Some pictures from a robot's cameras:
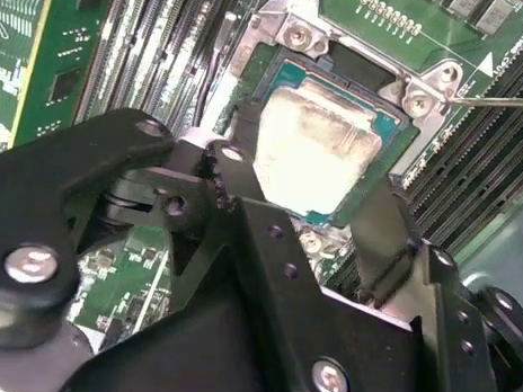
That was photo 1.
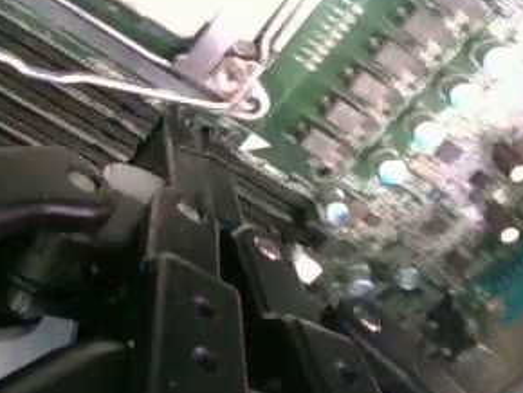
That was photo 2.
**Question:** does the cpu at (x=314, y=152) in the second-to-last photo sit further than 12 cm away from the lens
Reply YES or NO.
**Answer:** YES

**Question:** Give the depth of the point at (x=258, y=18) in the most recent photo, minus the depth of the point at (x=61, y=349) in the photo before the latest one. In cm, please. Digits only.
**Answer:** 12.7

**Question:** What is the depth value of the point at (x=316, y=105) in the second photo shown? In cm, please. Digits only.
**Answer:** 21.1

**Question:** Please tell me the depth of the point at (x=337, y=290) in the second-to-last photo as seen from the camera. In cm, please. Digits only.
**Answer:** 20.1

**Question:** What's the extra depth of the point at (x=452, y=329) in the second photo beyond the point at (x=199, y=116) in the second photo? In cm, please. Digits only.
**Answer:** 4.2

